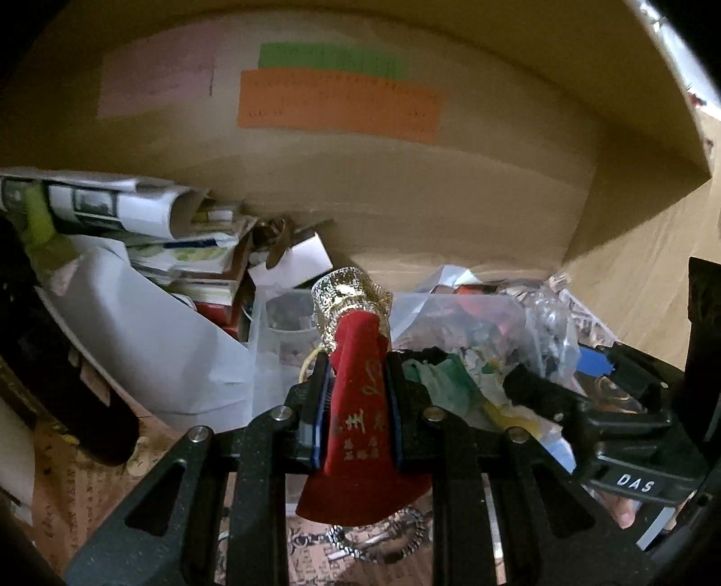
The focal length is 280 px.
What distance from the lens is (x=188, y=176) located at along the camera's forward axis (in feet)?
0.747

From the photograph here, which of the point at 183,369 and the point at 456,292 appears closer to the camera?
the point at 183,369

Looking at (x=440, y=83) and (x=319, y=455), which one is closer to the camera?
(x=319, y=455)

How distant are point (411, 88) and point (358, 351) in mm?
261

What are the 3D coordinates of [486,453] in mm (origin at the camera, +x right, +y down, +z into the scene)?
(37, 48, 65)

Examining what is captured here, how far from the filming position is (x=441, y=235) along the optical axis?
1.102 feet

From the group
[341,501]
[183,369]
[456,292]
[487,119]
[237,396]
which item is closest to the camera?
[341,501]

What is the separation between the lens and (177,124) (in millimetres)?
191

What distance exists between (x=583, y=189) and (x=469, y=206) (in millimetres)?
239

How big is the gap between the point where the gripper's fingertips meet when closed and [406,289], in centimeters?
25.6

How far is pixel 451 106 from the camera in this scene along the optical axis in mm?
235

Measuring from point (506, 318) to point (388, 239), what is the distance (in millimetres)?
164

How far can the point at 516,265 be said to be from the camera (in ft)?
1.297

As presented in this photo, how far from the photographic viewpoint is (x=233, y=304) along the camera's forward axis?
8.82 inches

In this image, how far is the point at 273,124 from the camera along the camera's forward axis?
8.68 inches

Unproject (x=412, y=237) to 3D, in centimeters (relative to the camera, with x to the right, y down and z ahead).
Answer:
(6.4, -6.6, 33.0)

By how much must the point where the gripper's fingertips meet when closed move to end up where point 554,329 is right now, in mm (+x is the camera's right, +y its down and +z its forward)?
(118, -12, 7)

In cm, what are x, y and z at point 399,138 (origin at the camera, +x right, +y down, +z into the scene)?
(4.0, -15.8, 25.2)

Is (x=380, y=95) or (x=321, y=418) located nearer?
(x=321, y=418)

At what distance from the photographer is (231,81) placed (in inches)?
7.15

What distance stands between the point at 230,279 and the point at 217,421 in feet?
0.372

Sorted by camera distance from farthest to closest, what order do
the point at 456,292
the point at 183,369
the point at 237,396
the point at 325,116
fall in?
the point at 456,292
the point at 325,116
the point at 237,396
the point at 183,369

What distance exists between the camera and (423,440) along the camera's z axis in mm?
71

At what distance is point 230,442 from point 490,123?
14.07 inches

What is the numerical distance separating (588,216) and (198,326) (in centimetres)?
55.4

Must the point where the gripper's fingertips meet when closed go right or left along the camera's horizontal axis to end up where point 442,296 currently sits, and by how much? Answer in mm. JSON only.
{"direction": "right", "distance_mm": 75}

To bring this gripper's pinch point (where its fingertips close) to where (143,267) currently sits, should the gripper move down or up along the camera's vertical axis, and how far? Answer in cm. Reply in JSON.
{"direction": "up", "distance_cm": 5.2}
